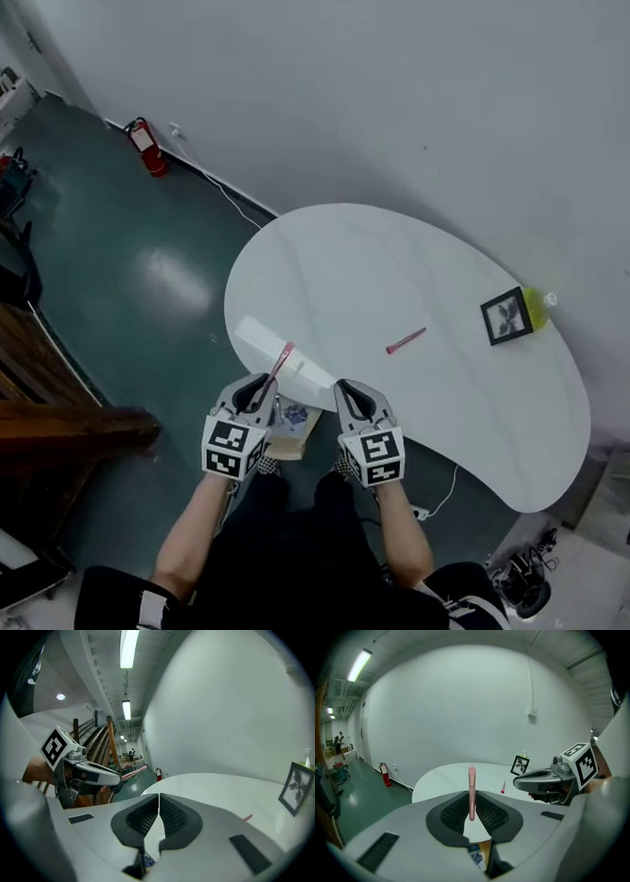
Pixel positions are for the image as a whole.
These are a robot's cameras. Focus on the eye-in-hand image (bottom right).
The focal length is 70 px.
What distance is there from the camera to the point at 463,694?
59.5 centimetres

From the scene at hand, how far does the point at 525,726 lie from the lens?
621 millimetres

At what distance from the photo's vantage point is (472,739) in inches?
27.60

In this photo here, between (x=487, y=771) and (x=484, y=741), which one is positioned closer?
(x=487, y=771)

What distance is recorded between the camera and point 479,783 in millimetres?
417

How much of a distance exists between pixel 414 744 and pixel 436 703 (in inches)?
21.08

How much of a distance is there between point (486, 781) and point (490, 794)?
0.373m

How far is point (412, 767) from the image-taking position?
2.810 ft

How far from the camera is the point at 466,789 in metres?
0.360

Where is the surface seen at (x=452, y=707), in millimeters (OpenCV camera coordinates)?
(-186, -440, 636)

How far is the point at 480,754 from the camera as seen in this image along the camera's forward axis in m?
0.733

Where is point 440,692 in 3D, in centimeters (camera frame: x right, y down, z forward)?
(-31.7, -62.2, 59.7)

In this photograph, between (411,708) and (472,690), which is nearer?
(472,690)

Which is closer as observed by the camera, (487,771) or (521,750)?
(487,771)

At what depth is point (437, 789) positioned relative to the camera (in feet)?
1.072

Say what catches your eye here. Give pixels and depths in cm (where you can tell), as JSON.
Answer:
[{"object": "wood-coloured drawer", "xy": [485, 850]}, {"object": "pink stick", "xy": [471, 795], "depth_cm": 10.7}]

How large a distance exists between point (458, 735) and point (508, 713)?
528 millimetres

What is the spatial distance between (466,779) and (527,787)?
1.160 ft
